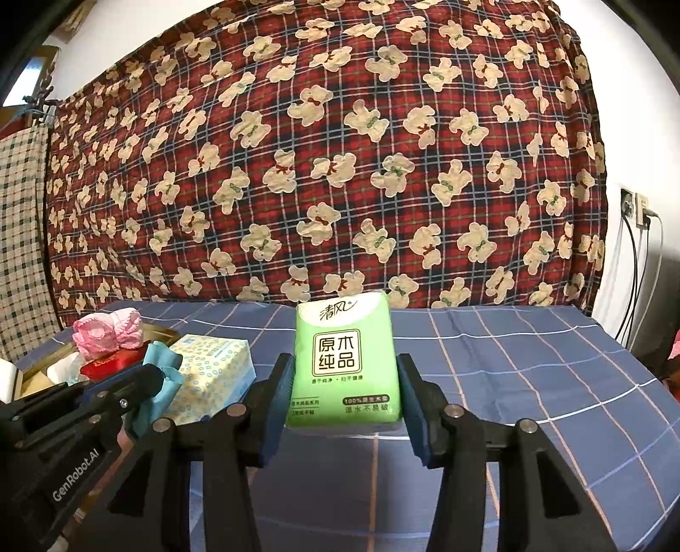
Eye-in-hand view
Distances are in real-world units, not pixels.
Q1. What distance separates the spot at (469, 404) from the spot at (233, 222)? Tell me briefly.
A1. About 453 mm apart.

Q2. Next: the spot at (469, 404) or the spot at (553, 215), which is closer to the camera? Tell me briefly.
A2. It's the spot at (469, 404).

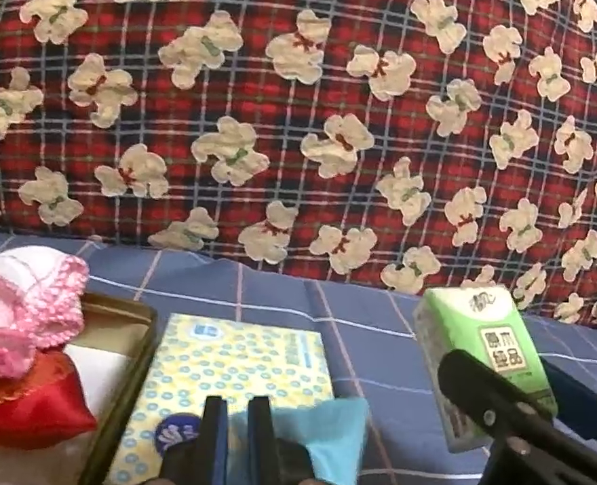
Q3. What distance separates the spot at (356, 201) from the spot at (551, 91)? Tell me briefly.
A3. About 317 mm apart.

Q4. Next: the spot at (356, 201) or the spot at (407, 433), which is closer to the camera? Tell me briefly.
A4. It's the spot at (407, 433).

